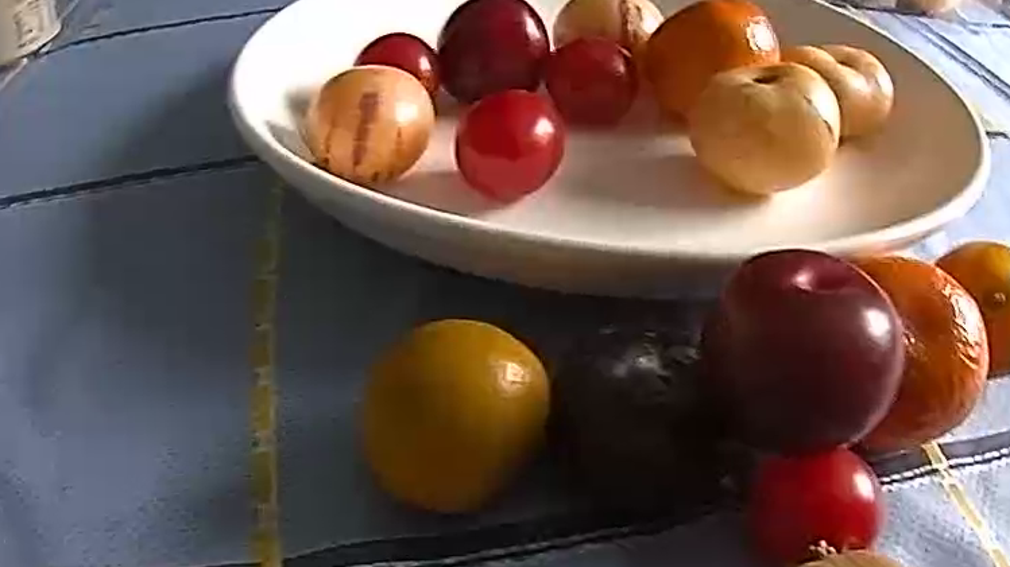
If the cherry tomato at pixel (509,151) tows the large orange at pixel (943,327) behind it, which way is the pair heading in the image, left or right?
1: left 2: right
1

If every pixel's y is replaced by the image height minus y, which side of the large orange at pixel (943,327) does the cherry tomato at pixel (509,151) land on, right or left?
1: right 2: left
2

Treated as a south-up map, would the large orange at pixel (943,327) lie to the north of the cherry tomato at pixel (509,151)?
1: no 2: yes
2

